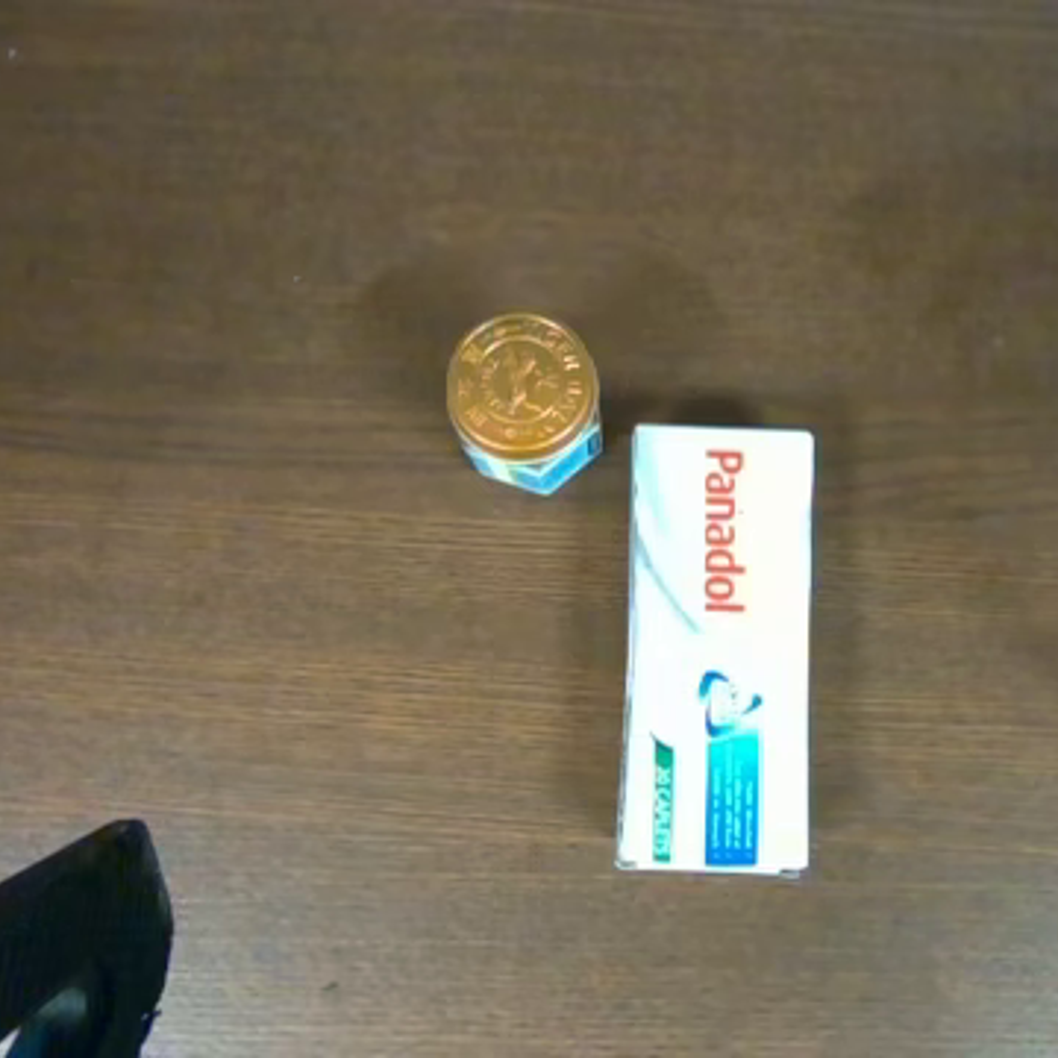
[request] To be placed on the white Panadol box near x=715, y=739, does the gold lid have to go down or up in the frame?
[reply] down
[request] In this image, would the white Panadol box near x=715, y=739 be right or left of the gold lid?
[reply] right
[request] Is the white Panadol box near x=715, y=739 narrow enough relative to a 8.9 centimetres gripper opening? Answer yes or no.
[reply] yes
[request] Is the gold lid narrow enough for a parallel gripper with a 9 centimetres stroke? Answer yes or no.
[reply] yes
